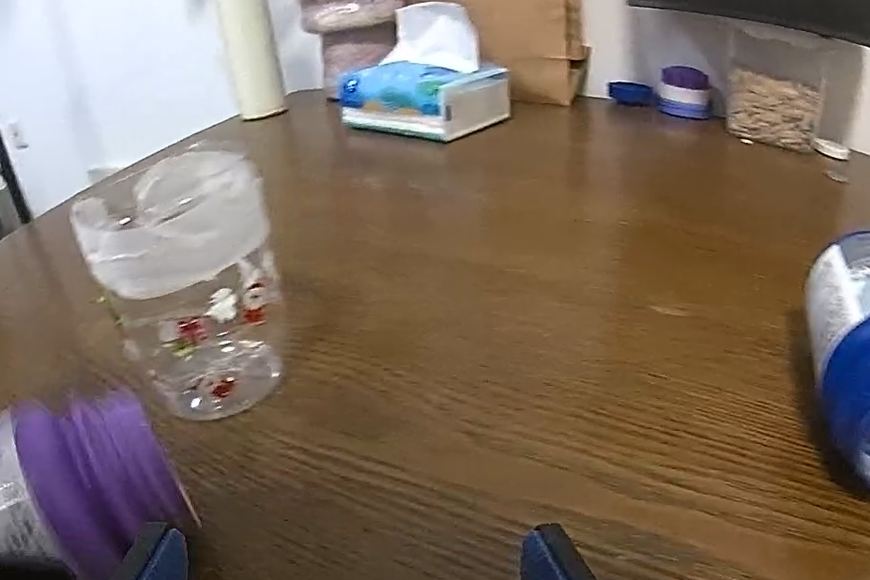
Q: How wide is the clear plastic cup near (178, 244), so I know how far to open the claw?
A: 2.4 inches
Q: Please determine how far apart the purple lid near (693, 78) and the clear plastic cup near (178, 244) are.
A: 22.8 inches
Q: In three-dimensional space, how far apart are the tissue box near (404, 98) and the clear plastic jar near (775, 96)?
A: 14.1 inches
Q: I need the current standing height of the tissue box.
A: 2.3 inches
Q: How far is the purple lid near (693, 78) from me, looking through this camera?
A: 18.6 inches
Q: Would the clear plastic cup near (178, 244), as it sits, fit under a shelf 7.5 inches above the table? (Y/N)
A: Y
